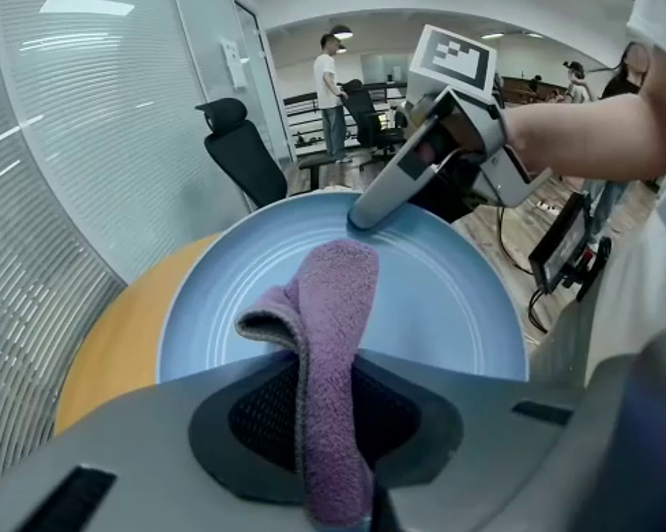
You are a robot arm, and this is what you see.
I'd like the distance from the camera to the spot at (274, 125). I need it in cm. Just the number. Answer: 235
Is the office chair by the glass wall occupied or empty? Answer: The office chair by the glass wall is empty.
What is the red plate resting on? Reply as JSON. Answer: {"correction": "The plate is blue, not red.", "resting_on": "a wooden-coloured table"}
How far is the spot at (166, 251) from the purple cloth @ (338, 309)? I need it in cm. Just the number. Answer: 102
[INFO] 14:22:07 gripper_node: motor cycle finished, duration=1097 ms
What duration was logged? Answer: The logged duration was 1097 ms.
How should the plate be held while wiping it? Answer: Steady it firmly by the rim.
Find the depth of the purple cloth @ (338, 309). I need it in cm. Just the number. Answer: 10
